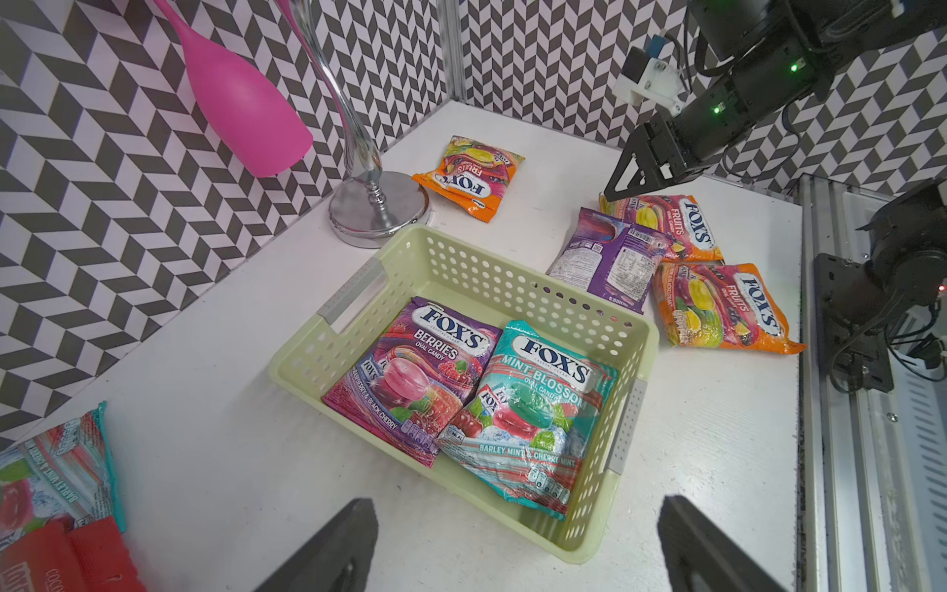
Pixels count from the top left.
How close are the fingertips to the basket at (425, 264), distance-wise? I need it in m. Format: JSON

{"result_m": 0.368}

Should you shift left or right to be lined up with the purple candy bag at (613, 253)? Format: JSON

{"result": "right"}

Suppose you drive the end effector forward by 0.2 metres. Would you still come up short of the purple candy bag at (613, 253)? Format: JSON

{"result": true}

